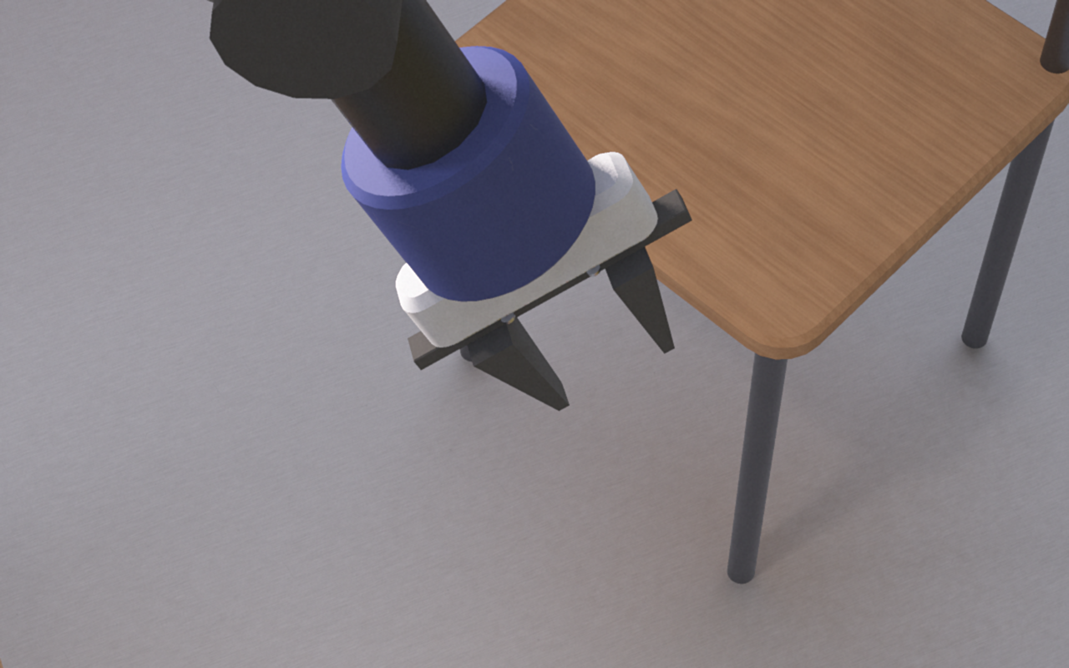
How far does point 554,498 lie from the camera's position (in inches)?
84.36

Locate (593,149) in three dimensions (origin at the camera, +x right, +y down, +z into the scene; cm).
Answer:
(5.1, -15.9, 180.5)

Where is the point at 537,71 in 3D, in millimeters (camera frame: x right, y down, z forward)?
(3, -233, 1852)

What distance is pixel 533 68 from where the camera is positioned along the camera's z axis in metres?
1.854

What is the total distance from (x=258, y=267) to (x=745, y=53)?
0.687 metres

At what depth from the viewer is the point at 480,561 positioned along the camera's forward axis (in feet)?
6.910

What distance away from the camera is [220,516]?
2140 mm

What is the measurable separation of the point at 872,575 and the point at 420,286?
4.781 feet

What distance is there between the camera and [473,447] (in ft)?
7.140

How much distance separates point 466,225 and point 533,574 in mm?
1470

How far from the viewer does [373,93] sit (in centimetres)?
63.1

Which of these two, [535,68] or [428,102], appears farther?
[535,68]

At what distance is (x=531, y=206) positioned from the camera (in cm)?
66.0

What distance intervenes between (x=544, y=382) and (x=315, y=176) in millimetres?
1660

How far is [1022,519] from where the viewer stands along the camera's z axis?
2.118 m

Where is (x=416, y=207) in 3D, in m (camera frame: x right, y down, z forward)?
(-0.037, -0.039, 0.648)

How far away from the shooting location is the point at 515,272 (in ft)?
2.201

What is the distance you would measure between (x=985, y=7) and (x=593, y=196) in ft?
4.201

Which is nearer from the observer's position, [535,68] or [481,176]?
[481,176]

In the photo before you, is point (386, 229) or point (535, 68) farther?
point (535, 68)

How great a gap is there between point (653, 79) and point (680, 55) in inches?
1.44
